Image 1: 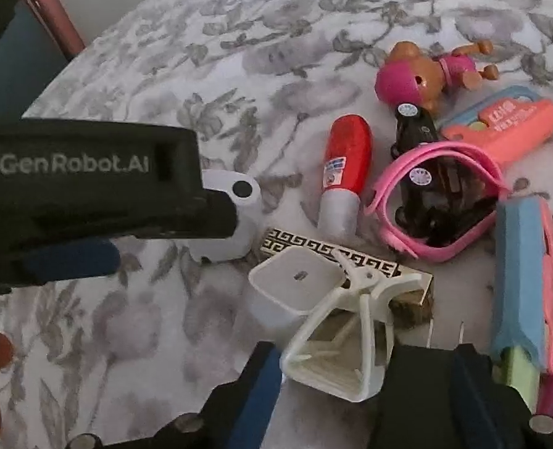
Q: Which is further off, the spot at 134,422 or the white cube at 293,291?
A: The spot at 134,422.
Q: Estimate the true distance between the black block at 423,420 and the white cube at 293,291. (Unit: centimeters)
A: Approx. 6.2 cm.
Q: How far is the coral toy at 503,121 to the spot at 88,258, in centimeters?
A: Approx. 22.4 cm.
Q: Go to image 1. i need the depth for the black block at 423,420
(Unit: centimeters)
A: Approx. 10.5 cm.
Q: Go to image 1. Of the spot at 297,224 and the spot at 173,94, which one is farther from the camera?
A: The spot at 173,94.
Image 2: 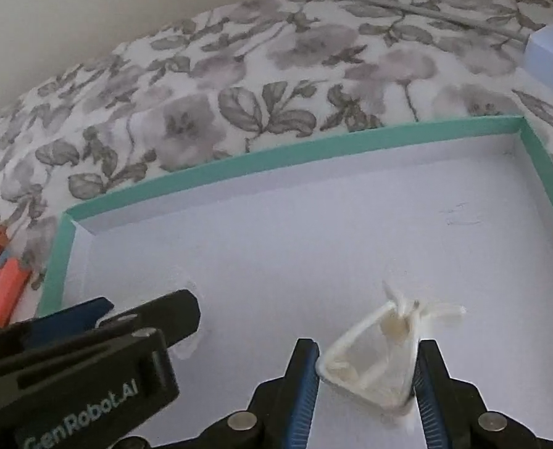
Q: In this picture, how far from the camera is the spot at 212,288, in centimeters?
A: Approx. 19.9 cm.
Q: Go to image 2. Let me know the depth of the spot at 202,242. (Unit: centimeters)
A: Approx. 21.5 cm.
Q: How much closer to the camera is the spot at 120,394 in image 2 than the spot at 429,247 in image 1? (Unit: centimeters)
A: 7.9 cm.
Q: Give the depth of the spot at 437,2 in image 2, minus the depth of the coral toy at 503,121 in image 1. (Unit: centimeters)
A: 12.4 cm.
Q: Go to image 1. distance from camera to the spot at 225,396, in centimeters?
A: Approx. 8.7 cm.
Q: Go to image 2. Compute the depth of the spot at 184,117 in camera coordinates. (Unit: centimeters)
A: Approx. 27.2 cm.
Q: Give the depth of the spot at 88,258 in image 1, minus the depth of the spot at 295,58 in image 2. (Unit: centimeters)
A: -10.5 cm.
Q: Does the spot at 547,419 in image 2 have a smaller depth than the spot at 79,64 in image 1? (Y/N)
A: Y.
